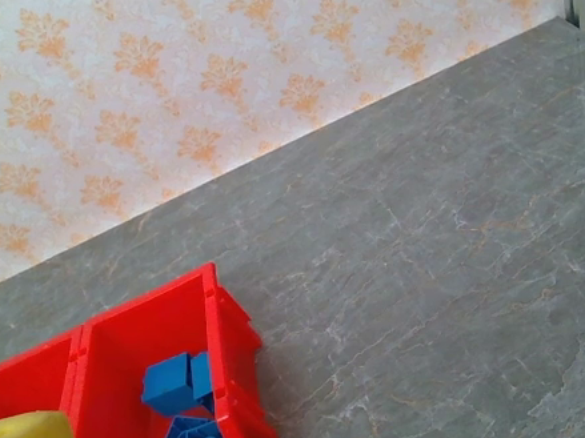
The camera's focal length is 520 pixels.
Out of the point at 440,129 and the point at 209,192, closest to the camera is the point at 440,129.
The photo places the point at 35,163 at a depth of 25.8 in.
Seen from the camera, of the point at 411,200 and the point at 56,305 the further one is the point at 56,305.
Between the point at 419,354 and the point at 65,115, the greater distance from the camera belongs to the point at 65,115.
